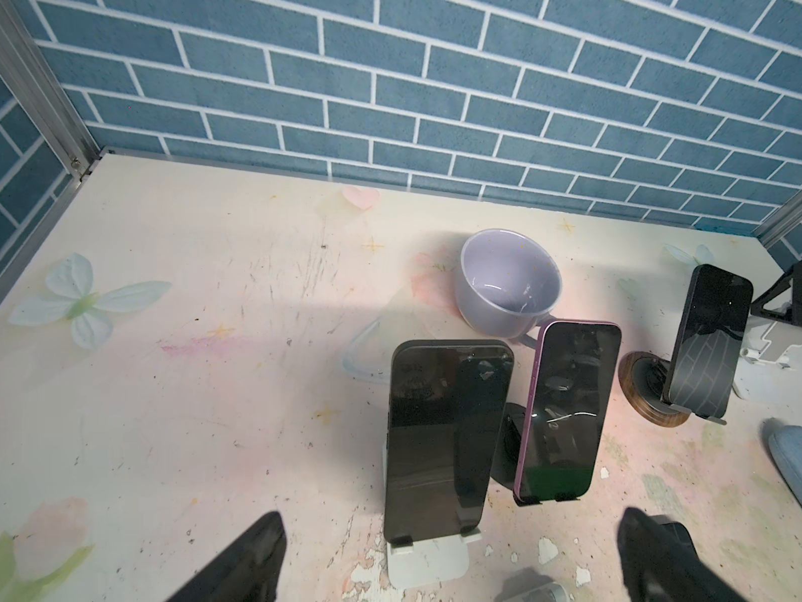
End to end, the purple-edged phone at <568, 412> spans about 145mm.
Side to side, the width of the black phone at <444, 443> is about 71mm.
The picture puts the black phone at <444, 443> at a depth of 210mm.
